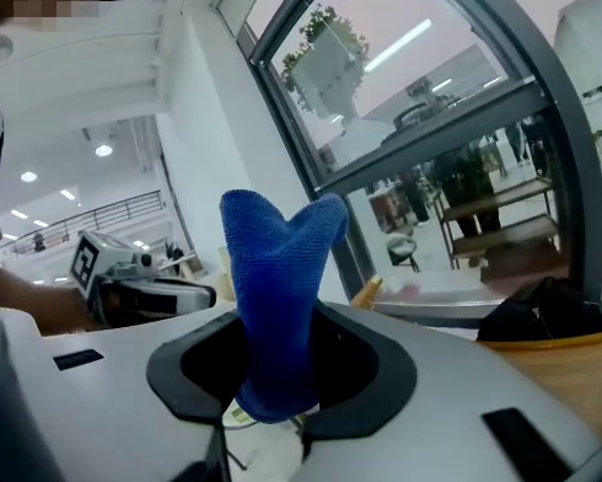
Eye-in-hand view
Tell me how far it is between the blue cloth seen at x=277, y=267 and the spot at x=216, y=282. Give it in centimeters. No need to be exact.
Answer: 162 cm
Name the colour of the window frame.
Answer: Dark grey
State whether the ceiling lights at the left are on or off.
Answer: Switched on
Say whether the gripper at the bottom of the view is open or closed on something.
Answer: The gripper is closed on a piece of cloth.
